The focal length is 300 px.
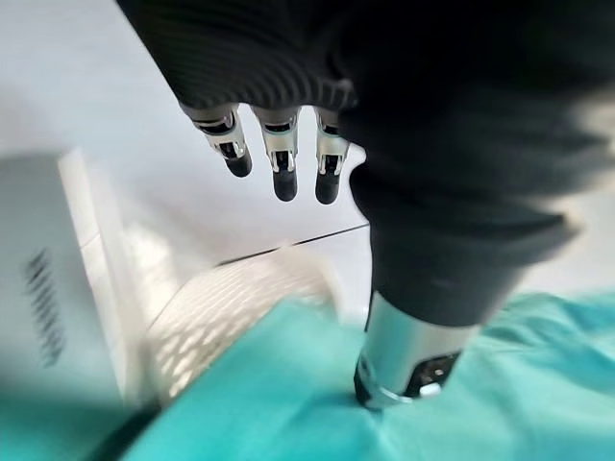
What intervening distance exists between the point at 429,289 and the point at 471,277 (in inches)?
0.40

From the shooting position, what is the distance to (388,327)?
9.2 cm

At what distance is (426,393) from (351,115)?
0.320 feet

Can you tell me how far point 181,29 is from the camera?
0.206 feet

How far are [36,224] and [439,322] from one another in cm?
24.7

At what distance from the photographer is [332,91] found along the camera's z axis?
71 millimetres

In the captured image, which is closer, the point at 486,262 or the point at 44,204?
the point at 486,262

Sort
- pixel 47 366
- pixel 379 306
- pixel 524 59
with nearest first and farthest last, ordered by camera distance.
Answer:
pixel 524 59
pixel 379 306
pixel 47 366

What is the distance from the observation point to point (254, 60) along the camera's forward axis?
2.63 inches

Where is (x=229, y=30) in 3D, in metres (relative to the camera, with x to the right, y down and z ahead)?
(-0.017, -0.044, 0.061)

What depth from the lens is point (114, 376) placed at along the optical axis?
0.633ft

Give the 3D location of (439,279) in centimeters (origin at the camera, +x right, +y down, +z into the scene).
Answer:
(3.0, 0.8, 7.3)

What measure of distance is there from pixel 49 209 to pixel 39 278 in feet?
0.150

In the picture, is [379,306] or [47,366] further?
[47,366]

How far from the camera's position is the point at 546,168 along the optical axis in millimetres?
54

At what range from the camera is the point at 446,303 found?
0.076 meters

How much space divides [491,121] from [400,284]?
0.043 meters

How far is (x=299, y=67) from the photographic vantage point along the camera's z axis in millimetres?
65

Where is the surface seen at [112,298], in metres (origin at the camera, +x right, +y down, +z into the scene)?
(-0.139, 0.035, 0.207)

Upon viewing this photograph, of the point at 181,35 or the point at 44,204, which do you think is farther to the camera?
the point at 44,204

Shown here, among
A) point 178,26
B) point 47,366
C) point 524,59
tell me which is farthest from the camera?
point 47,366

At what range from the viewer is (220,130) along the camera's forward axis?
137 mm
